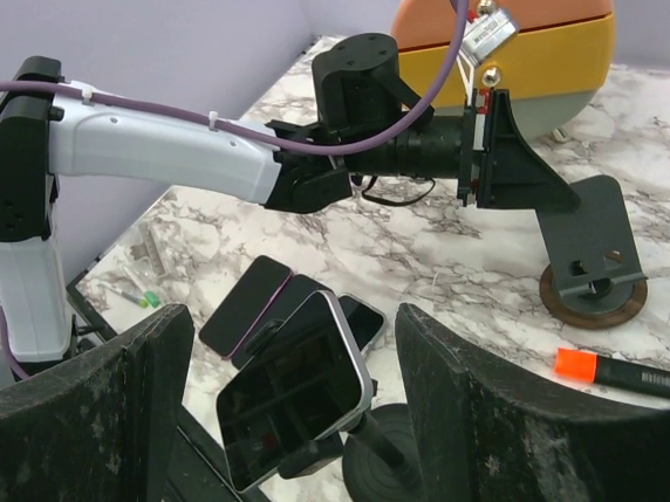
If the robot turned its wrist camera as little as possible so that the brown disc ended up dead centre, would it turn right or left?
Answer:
right
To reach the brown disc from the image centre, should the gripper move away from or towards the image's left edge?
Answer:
away from
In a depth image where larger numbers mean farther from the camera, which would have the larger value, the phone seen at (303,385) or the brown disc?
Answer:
the brown disc
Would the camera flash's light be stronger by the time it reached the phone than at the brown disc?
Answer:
yes
